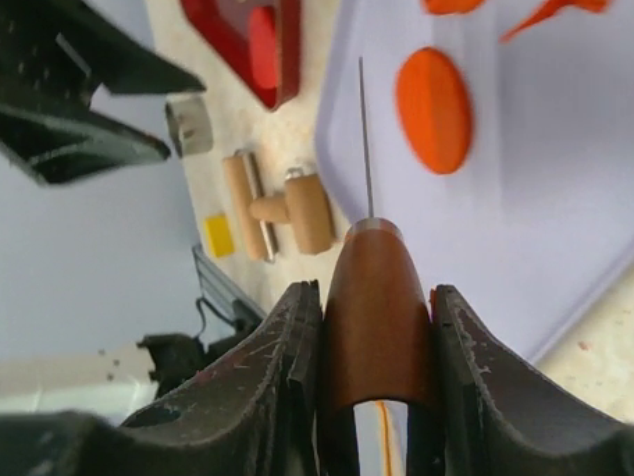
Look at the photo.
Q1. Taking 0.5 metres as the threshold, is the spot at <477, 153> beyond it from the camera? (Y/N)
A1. N

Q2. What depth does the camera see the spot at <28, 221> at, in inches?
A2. 35.5 inches

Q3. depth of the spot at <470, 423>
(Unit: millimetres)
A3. 71 millimetres

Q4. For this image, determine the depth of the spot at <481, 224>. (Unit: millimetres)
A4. 303 millimetres

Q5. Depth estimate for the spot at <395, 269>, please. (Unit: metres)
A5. 0.143 metres

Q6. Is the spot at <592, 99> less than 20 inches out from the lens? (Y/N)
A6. Y

